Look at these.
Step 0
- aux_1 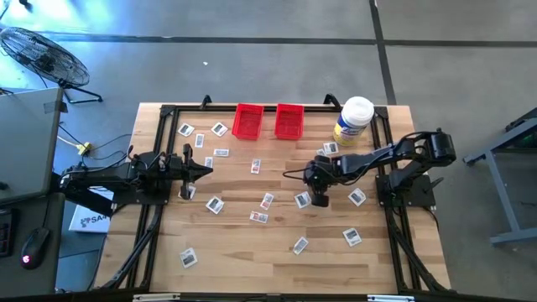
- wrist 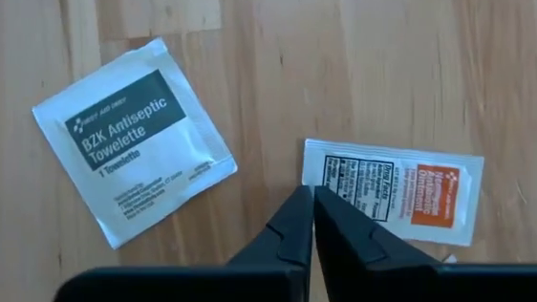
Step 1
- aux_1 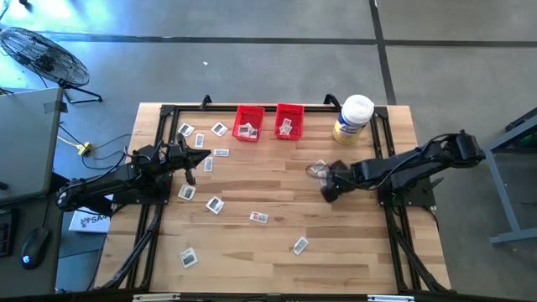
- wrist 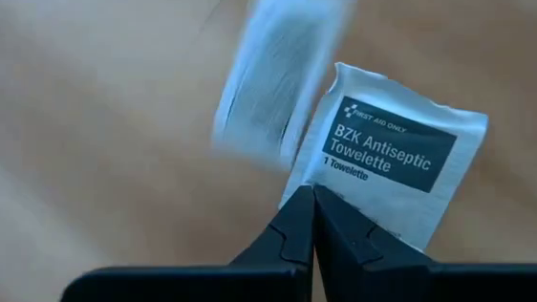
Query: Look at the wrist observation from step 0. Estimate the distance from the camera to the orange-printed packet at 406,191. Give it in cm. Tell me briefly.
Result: 11 cm.
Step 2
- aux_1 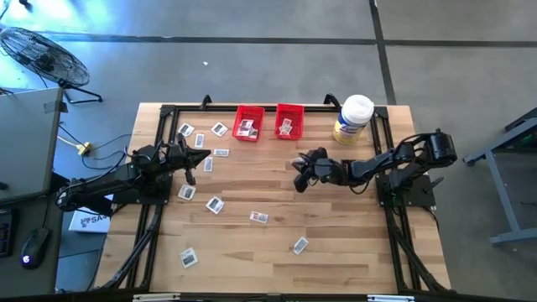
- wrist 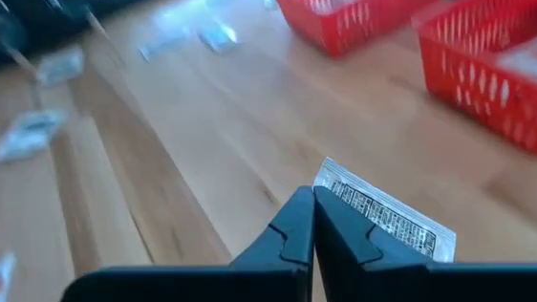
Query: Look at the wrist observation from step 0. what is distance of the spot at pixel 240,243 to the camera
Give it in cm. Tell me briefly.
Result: Somewhere near 11 cm.
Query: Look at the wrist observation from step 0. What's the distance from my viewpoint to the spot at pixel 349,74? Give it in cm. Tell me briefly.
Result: The camera is 11 cm from the spot at pixel 349,74.
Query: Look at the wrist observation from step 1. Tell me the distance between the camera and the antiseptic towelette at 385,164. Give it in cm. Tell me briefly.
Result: Around 11 cm.
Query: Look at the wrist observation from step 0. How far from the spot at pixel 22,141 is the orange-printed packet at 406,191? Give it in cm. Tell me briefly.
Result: Around 13 cm.
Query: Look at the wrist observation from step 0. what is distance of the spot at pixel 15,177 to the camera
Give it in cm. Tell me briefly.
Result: Approximately 11 cm.
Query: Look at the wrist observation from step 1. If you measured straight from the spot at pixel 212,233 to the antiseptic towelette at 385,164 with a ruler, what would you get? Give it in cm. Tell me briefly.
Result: Around 8 cm, point to point.
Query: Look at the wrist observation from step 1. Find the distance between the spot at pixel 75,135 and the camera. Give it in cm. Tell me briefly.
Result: Around 14 cm.
